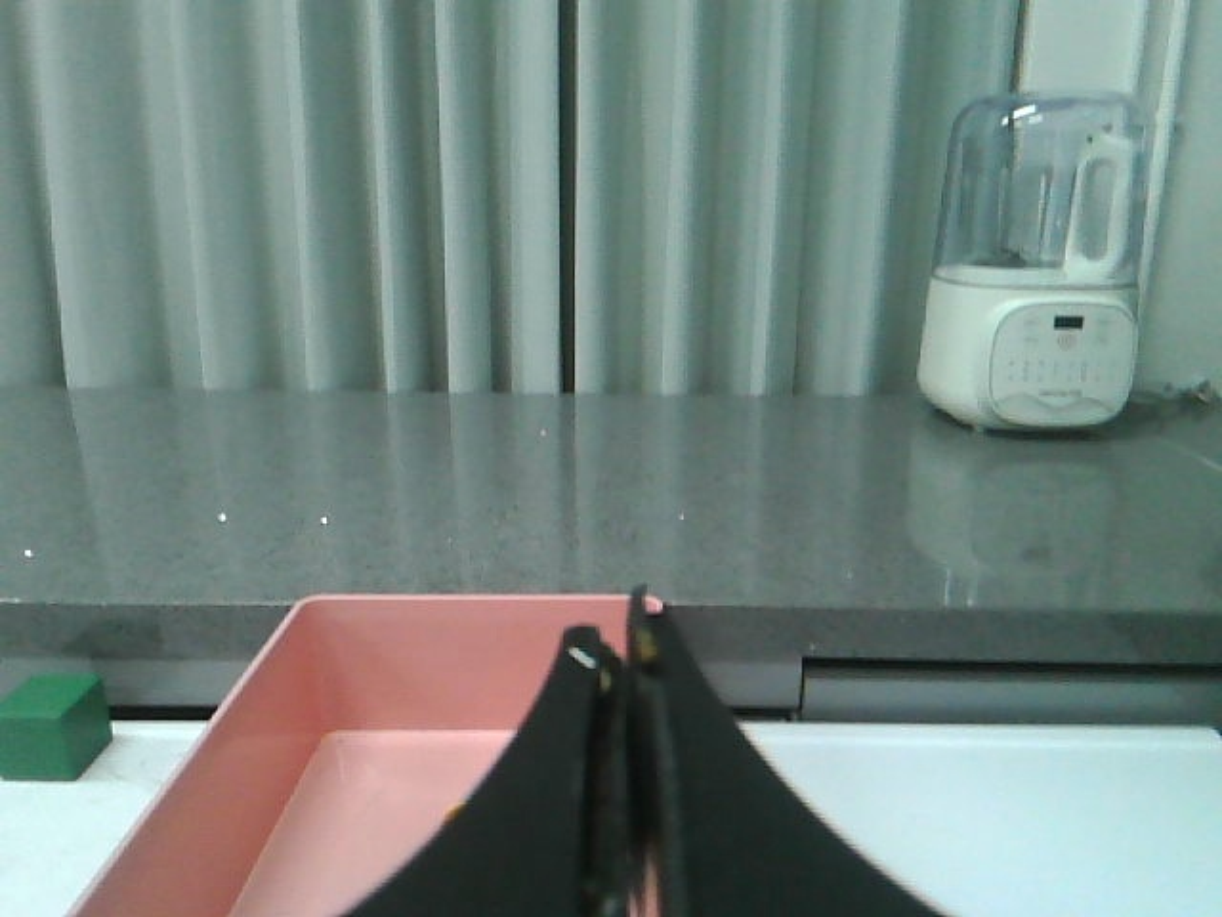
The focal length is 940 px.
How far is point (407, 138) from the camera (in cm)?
117.2
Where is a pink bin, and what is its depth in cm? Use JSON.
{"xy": [375, 707], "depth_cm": 63.3}
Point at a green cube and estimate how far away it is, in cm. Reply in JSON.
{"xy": [58, 717], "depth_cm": 58.7}
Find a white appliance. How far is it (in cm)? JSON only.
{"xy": [1028, 342], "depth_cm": 96.8}
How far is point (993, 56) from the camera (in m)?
1.11
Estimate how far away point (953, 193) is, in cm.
106.6
